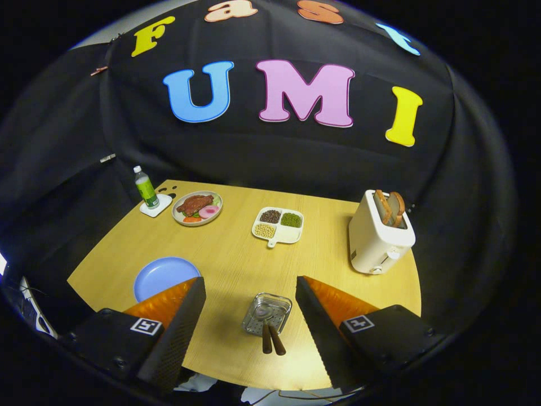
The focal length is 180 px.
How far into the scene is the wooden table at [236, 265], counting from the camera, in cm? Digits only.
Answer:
48.8
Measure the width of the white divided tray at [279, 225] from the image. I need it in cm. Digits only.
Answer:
16.4
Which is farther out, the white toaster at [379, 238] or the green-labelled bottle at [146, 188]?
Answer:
green-labelled bottle
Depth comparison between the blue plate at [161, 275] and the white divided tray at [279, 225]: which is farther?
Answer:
white divided tray
